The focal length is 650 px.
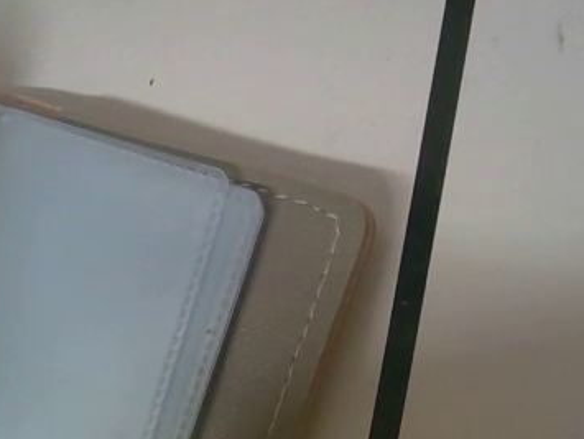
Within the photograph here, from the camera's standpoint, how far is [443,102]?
0.094 metres

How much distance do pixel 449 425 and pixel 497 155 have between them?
0.036 metres

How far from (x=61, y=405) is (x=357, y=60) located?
69 millimetres

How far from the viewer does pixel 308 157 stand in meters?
0.100

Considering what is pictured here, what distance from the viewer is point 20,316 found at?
10.2cm

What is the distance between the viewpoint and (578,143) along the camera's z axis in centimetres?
8.7

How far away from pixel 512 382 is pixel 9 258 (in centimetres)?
8.0

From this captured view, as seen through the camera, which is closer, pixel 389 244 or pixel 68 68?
pixel 389 244

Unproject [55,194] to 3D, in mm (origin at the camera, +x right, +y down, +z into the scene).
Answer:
(-39, -4, 104)

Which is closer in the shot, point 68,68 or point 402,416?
point 402,416

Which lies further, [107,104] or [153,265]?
[107,104]

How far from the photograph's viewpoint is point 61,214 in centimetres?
10.3

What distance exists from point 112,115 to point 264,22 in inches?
1.22

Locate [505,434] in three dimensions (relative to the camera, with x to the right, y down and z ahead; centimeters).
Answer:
(2.7, 2.7, 8.3)

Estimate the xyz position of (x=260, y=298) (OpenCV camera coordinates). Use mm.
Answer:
(-4, 11, 88)

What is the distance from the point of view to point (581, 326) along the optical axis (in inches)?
3.25

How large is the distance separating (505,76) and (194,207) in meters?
0.045

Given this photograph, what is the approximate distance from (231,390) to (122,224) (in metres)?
0.031

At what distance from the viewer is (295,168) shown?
100 mm

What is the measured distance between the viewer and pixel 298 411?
0.087m

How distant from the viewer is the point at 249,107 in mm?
105
